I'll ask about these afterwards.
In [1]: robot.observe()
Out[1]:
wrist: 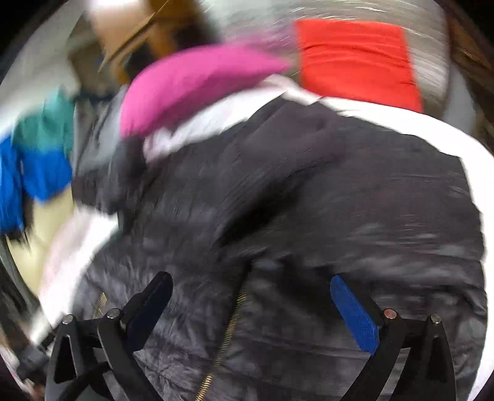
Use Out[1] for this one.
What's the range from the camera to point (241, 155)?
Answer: 231 mm.
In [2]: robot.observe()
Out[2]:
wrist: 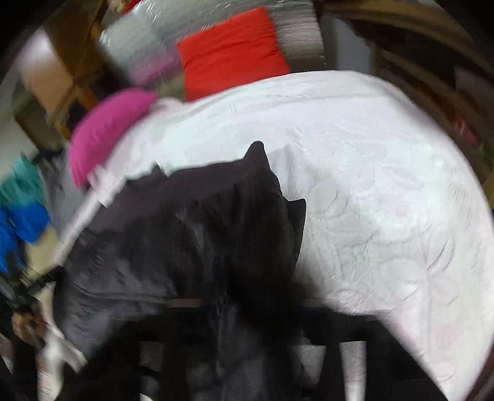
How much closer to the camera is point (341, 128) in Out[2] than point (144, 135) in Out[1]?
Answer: 74 mm.
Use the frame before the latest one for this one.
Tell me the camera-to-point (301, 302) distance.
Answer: 144 mm.
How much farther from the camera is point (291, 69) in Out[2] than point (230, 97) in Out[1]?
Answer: 287 mm.
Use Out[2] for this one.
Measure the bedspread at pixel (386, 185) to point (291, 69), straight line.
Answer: 731 mm.
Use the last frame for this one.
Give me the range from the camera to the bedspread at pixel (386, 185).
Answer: 189 mm.
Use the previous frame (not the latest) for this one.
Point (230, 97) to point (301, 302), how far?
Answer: 379 mm.
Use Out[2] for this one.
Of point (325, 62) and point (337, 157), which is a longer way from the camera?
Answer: Point (325, 62).
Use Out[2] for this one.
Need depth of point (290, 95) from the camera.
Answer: 363 mm.
